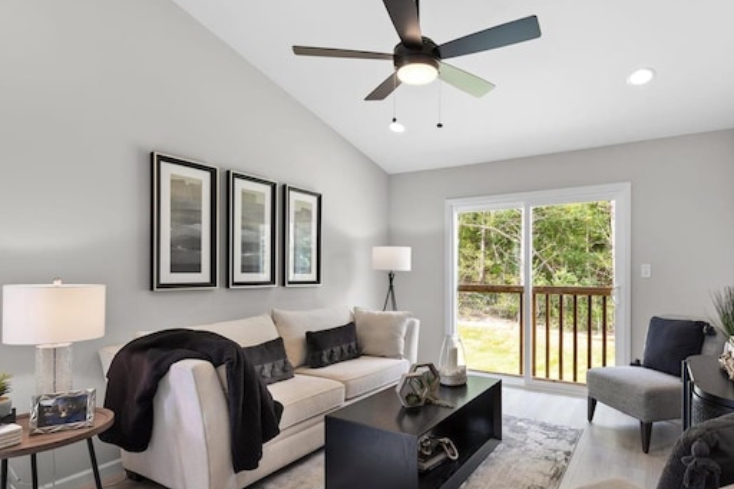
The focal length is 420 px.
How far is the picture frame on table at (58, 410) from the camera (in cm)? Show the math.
Edges: (30, 416), (95, 407)
Real size ≈ 28.4 cm
Size in the image = √((95 − 30)² + (416 − 407)²) = 66 px
Depth = focal length × real size ÷ size in the image = 420 × 28.4 ÷ 66 = 180.7 cm
